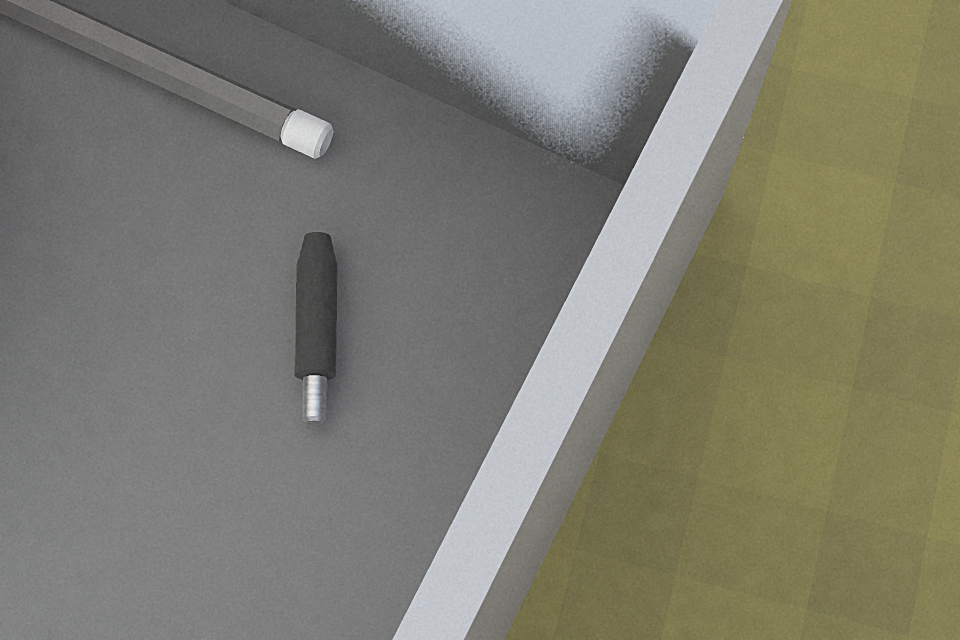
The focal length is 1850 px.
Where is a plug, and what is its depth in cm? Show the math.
Position in the image: (316, 323)
Edge pixels: (314, 424), (317, 232)
Size in pixels = √((317 − 314)² + (424 − 232)²) = 192 px
True size ≈ 4.5 cm
Distance = focal length × true size ÷ size in pixels = 1850 × 4.5 ÷ 192 = 43.4 cm
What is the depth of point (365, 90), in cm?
44.1
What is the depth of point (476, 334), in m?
0.422
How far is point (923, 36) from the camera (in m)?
0.450
